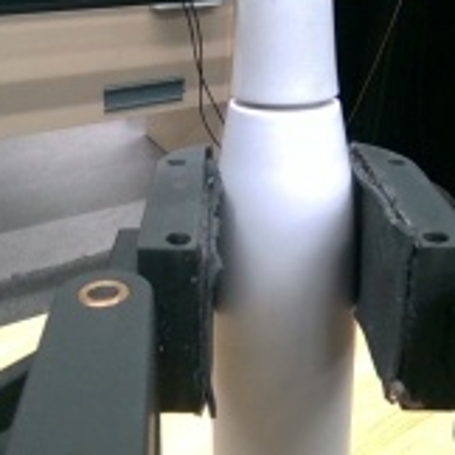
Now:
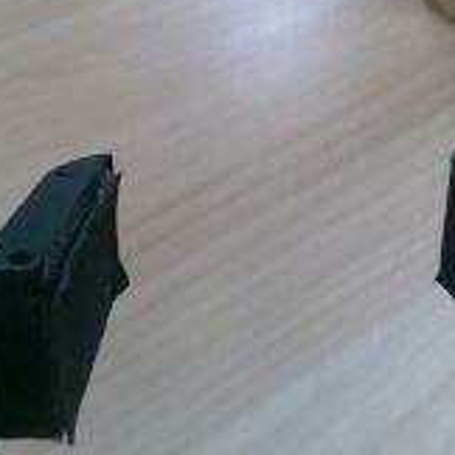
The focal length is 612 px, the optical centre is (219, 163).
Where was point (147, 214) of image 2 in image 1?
out of view
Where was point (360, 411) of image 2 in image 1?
out of view
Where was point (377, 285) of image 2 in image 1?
out of view
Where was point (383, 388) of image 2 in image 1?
out of view
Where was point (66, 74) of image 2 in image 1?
out of view
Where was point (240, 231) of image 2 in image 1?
out of view
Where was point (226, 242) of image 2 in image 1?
out of view
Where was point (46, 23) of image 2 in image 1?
out of view
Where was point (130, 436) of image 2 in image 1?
out of view
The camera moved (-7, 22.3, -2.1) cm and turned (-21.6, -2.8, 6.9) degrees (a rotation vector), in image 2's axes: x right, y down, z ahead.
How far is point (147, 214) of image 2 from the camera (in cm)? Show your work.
Same point in image 1: out of view, so can't triangulate
Estimated depth: about 21.8 cm
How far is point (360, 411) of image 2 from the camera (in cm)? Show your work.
Same point in image 1: out of view, so can't triangulate
Estimated depth: about 16.7 cm
